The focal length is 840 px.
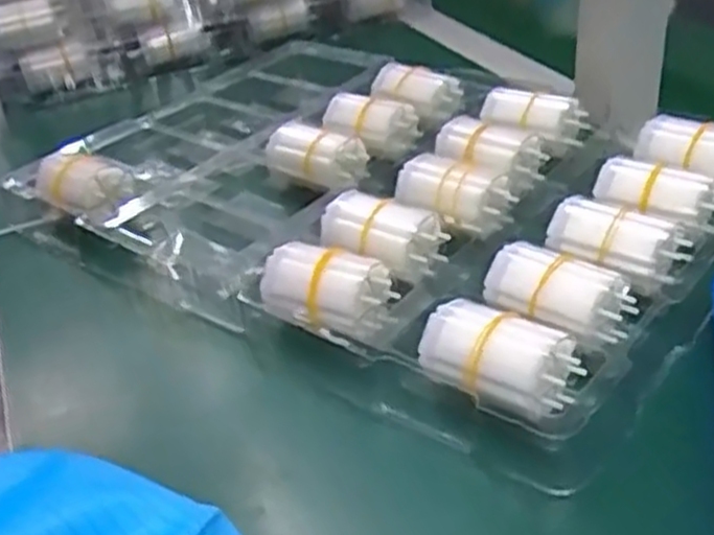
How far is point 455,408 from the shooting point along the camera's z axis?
1.212 ft

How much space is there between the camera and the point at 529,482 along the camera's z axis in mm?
331

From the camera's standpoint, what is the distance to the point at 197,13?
74.5 centimetres

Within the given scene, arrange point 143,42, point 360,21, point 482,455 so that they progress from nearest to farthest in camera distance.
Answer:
point 482,455
point 143,42
point 360,21

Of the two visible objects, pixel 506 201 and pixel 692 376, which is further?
pixel 506 201

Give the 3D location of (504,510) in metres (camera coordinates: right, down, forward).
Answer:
(0.057, 0.094, 0.324)

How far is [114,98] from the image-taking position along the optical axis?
74.4 centimetres

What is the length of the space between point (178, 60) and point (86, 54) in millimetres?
79

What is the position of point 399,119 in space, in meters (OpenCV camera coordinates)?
(0.028, -0.096, 0.545)

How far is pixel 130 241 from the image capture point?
47.6 centimetres

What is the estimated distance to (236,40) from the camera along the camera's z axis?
2.548ft

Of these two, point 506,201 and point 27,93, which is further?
point 27,93

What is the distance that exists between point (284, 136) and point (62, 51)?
28.8 cm

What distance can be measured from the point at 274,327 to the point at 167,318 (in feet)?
0.210

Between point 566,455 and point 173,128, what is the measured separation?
1.307ft

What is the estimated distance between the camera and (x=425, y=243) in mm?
435

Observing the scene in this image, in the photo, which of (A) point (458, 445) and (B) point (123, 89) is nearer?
(A) point (458, 445)

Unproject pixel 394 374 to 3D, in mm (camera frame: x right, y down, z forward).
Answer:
(17, 50, 387)

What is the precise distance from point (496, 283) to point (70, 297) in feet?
0.905

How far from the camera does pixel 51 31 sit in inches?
27.95

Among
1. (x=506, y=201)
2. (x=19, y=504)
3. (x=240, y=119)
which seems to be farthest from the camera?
(x=240, y=119)

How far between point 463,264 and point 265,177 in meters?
0.182

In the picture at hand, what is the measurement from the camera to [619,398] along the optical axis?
35.5cm
